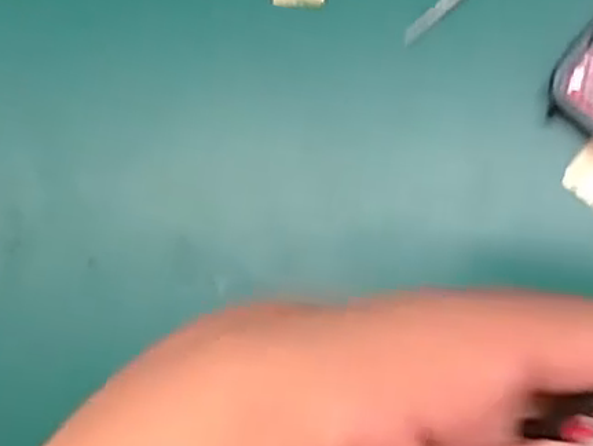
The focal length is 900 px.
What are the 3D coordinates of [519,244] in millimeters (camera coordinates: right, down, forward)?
(63, 6, 247)

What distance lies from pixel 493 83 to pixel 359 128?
4.1 cm

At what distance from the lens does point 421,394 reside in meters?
0.13

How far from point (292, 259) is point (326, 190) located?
0.87 inches

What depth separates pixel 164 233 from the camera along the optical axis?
0.895ft

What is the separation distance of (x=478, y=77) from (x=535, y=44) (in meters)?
0.02

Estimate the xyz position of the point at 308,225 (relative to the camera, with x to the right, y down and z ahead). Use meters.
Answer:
(0.004, 0.000, 0.263)

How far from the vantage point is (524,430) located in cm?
15.5

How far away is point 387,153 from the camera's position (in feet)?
0.85

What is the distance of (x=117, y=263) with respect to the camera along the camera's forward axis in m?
0.28

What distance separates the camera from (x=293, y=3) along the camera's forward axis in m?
0.27

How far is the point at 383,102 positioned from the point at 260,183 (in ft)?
0.14

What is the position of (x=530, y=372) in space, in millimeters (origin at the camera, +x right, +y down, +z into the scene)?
(37, 24, 141)

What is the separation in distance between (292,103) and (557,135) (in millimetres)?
78

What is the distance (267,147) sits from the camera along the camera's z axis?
0.27 metres

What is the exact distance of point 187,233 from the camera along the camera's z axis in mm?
272

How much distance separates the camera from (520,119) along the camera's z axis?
249 millimetres

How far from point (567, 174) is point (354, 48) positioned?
7.2 cm
